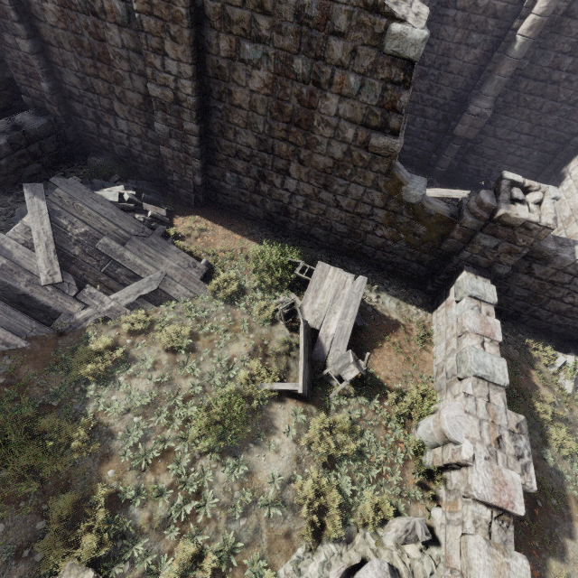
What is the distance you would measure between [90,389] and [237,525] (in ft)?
12.3

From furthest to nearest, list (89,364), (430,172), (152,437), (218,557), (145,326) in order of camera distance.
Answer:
(430,172) > (145,326) > (89,364) > (152,437) > (218,557)

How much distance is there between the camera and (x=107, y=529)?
4.53m

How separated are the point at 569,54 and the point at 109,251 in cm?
1774

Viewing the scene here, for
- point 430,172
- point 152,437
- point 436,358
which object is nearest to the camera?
point 152,437

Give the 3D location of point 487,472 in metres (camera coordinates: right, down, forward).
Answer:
(3.40, 3.15, 4.95)

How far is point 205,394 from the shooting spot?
20.2 feet

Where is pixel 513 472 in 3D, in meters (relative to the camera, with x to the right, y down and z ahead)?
(3.90, 3.19, 5.02)

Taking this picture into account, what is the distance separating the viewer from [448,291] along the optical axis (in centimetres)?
853

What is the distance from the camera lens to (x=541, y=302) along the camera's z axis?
8.76 meters

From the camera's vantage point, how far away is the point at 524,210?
6941 millimetres

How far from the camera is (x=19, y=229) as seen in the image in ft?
21.6

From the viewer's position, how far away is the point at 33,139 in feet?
29.7

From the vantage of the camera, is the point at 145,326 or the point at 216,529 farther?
the point at 145,326

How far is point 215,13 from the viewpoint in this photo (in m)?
6.19

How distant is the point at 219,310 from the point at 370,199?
5.18m

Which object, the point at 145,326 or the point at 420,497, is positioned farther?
the point at 145,326

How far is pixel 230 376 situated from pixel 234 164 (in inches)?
244

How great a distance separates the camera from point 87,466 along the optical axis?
5020 millimetres

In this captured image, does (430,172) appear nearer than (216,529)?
No

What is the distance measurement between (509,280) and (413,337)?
11.2 feet

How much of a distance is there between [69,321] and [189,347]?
8.85 feet

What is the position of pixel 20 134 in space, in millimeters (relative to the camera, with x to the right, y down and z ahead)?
(-8026, -4627, 8633)
